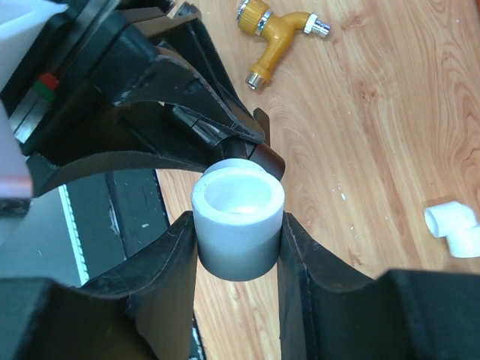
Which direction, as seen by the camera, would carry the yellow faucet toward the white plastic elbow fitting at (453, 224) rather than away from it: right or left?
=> right
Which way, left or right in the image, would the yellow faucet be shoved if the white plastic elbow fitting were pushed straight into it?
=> left
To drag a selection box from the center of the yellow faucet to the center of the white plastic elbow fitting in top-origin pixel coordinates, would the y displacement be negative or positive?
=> positive
